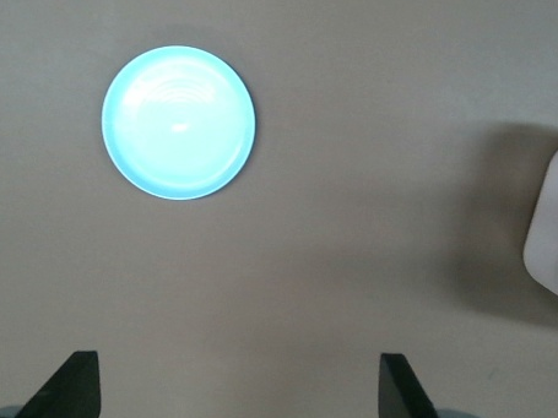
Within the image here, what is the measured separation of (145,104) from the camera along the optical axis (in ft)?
1.886

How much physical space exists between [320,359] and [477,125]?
1.205ft

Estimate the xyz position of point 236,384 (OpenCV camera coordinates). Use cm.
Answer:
(-5.8, 23.8, 64.7)

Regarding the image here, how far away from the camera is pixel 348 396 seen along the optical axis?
25.80 inches

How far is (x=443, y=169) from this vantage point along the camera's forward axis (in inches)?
23.93

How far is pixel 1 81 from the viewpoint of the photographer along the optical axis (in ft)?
1.871

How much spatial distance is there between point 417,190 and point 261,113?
0.726 ft

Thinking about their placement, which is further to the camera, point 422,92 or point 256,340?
point 256,340

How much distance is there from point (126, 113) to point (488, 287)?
1.699ft

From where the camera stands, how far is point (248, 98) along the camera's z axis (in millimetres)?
573

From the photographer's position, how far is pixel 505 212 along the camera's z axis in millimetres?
620

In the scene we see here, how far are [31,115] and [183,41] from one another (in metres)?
0.211

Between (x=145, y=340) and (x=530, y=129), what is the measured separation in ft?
1.865

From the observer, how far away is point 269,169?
1.970 ft

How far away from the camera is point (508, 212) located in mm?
620

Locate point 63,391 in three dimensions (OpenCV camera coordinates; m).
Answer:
(-0.057, 0.048, 0.124)

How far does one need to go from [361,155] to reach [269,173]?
4.66 inches

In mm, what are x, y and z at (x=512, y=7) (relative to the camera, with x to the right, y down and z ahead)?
(284, -246, 577)

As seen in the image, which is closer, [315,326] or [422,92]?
[422,92]

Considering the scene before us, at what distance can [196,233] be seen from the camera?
0.610m
